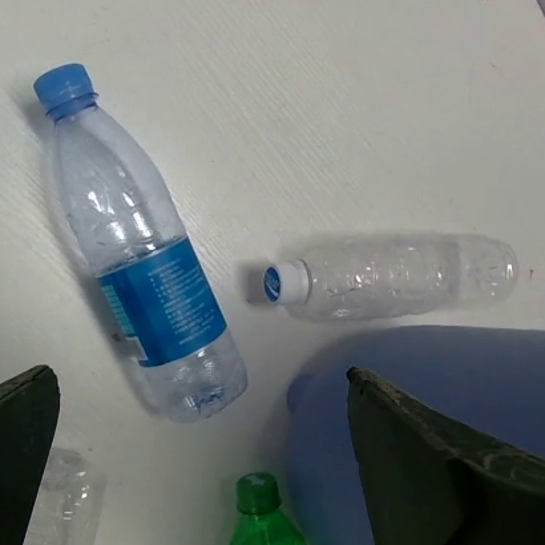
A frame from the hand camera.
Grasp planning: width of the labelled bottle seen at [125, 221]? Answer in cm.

~6.4 cm

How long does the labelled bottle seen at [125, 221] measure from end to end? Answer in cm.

~23.7 cm

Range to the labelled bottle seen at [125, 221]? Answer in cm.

~32.3 cm

